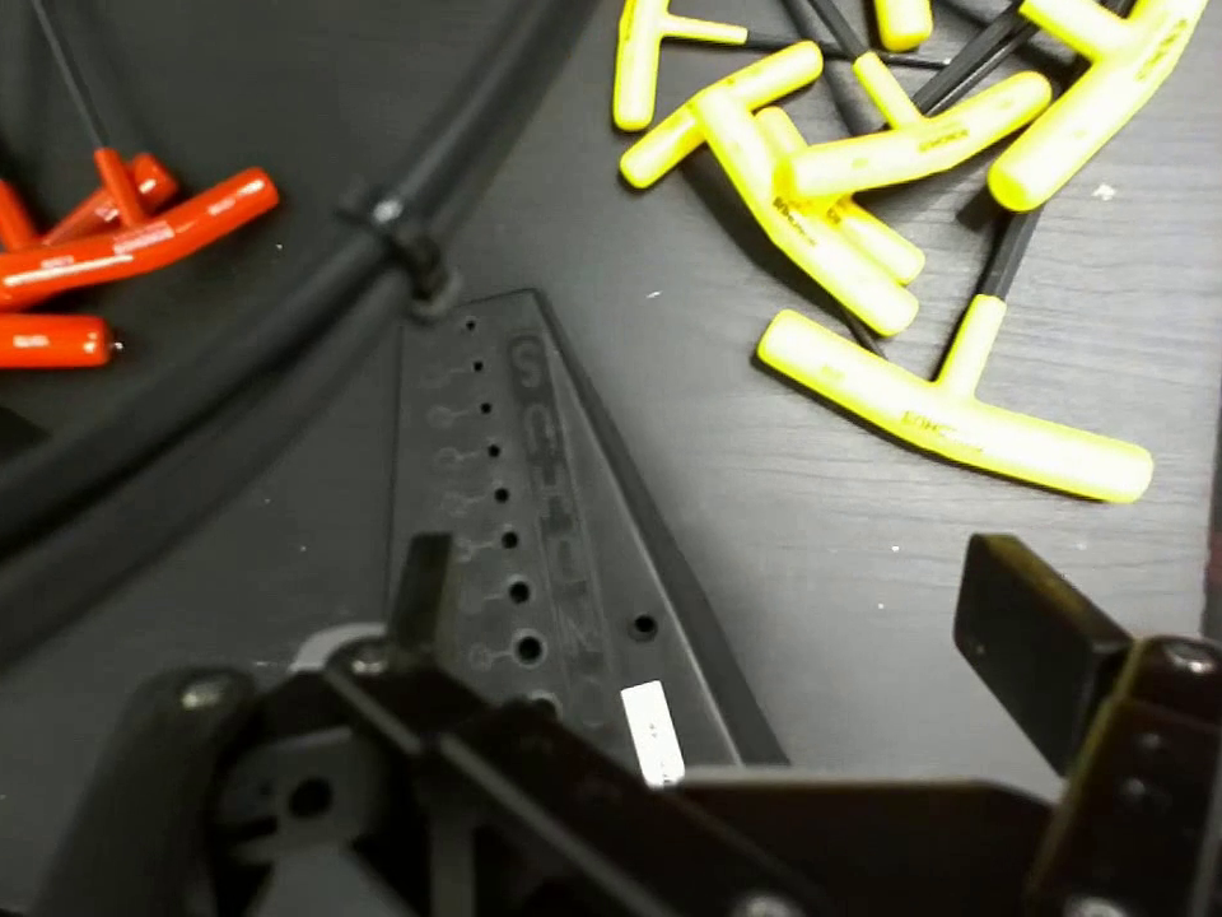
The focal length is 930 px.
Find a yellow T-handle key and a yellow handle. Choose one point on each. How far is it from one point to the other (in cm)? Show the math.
Yellow T-handle key: at (1129, 46), depth ≈ 30.5 cm
Yellow handle: at (988, 437), depth ≈ 31.1 cm
Gap across the image ≈ 13.5 cm
Depth gap = 31.1 − 30.5 = 0.6 cm
Distance = √(gap across the image² + depth gap²) = √(13.5² + 0.6²) = 13.5 cm
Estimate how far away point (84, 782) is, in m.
0.370
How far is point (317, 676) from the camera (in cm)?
11.6
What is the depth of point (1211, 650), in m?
0.117
